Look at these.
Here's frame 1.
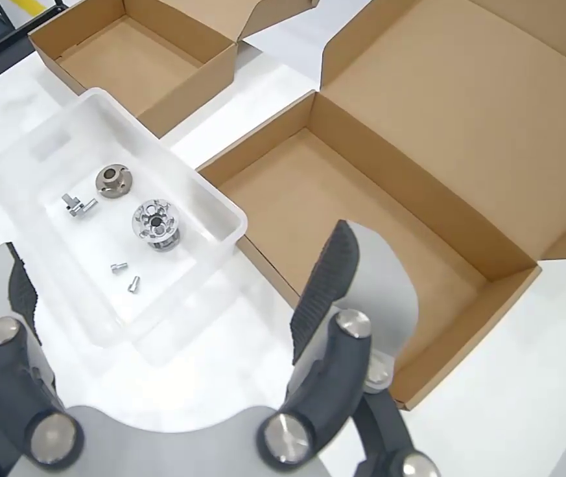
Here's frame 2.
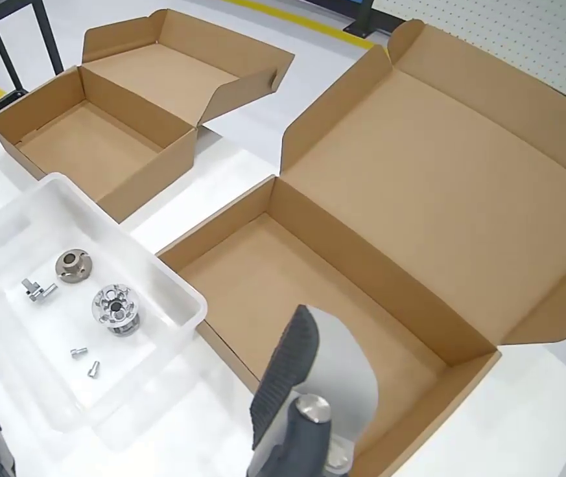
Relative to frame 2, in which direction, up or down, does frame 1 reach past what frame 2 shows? Down.
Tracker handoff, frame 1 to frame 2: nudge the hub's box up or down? Down.
